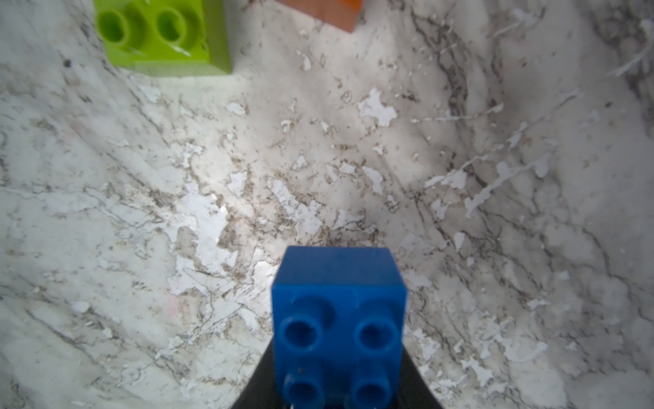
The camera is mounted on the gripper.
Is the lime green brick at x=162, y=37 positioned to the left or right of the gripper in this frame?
Horizontally, the lime green brick at x=162, y=37 is offset from the gripper to the left.

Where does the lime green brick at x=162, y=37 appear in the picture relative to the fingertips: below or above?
In the picture, the lime green brick at x=162, y=37 is above the fingertips.

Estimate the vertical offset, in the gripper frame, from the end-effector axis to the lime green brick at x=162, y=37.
The gripper's vertical error to the lime green brick at x=162, y=37, expressed in its own frame, is 3.9 inches up.

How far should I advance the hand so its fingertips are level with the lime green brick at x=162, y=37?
The approach-axis offset between the TCP and the lime green brick at x=162, y=37 is 0.6 inches.

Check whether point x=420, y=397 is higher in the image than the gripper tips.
No.

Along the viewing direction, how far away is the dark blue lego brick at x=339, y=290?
The dark blue lego brick at x=339, y=290 has a depth from the camera of 2.2 inches.

